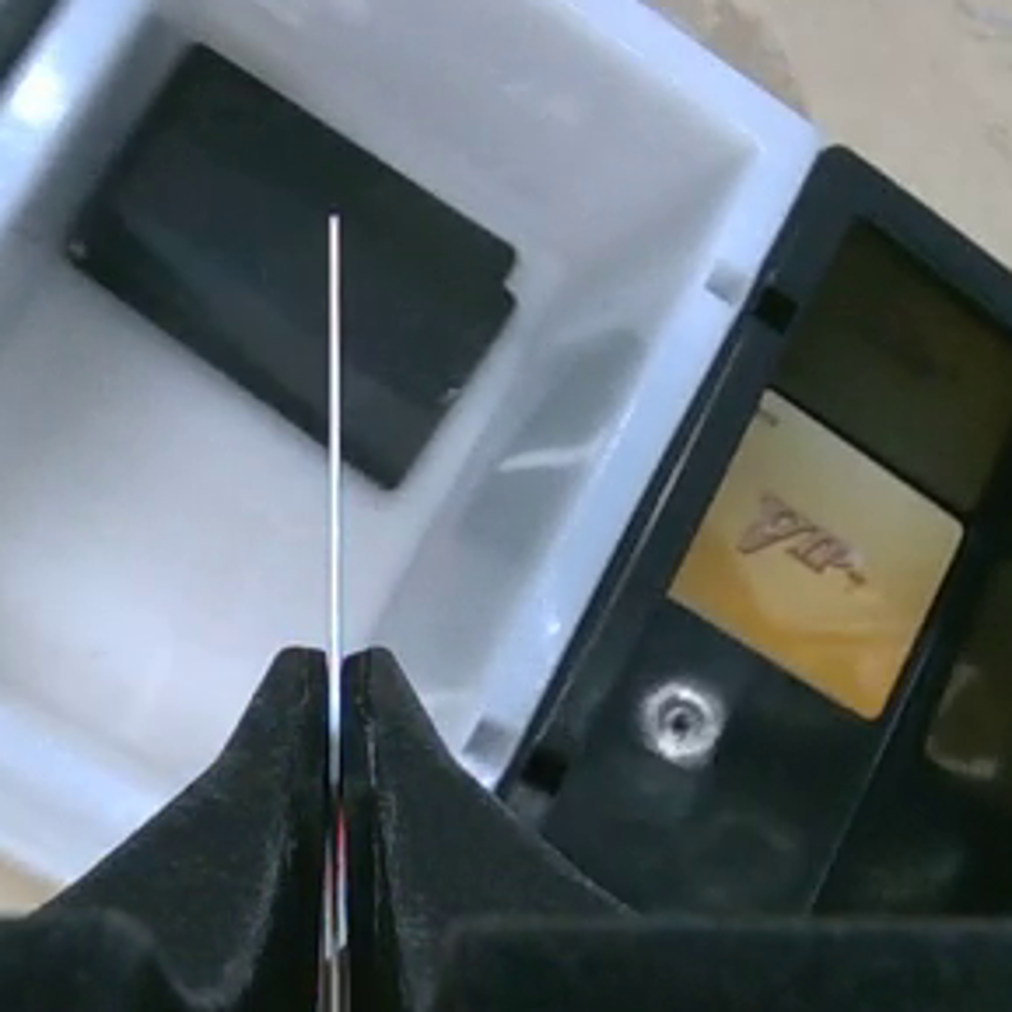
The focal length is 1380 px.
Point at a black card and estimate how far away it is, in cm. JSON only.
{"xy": [253, 232], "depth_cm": 28.9}
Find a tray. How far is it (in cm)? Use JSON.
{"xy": [604, 57], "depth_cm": 23.8}
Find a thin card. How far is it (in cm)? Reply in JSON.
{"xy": [337, 425], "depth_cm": 28.9}
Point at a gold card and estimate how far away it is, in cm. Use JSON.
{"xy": [814, 558], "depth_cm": 31.8}
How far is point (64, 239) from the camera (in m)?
0.278
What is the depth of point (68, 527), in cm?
27.9
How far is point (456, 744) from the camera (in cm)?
21.9
